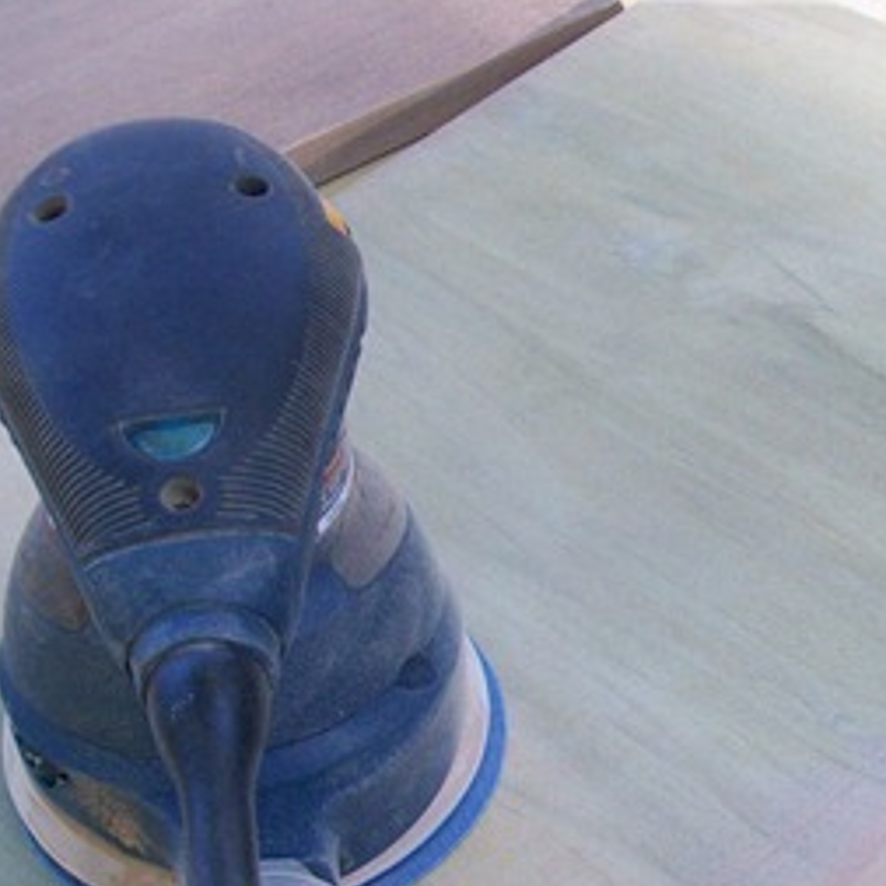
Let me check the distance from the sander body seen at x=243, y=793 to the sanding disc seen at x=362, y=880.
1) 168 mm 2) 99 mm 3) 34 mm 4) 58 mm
1) 168 mm
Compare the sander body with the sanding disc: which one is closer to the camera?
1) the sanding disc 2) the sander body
2) the sander body
